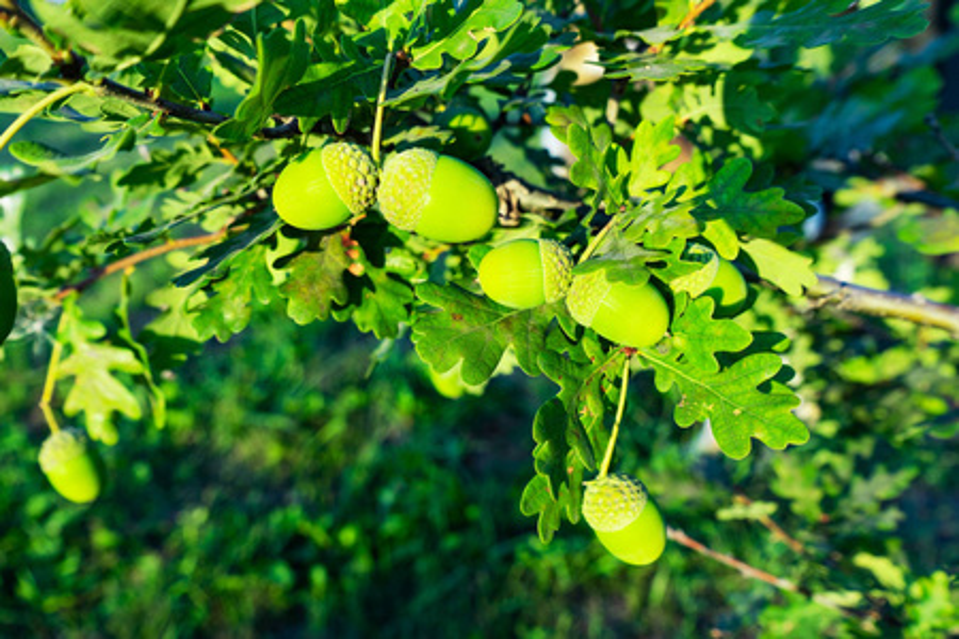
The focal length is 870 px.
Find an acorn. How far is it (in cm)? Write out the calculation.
Location: (437, 197)
Edge pixels: (382, 177), (495, 218)
Size in the image = sqrt((495 - 382)^2 + (218 - 177)^2) = 120 px
True size: about 2.8 cm
Depth = focal length * true size / size in the image = 870 * 2.8 / 120 = 20.3 cm
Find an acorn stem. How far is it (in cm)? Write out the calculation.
Location: (616, 422)
Edge pixels: (602, 478), (629, 356)
Size in the image = sqrt((629 - 602)^2 + (478 - 356)^2) = 125 px
True size: about 3.1 cm
Depth = focal length * true size / size in the image = 870 * 3.1 / 125 = 21.6 cm
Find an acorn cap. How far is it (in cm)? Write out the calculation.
Location: (408, 186)
Edge pixels: (395, 224), (418, 150)
Size in the image = sqrt((418 - 395)^2 + (224 - 150)^2) = 77 px
True size: about 1.8 cm
Depth = focal length * true size / size in the image = 870 * 1.8 / 77 = 20.3 cm
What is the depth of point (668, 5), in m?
0.24
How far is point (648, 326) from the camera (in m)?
0.19
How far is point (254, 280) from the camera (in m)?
0.22
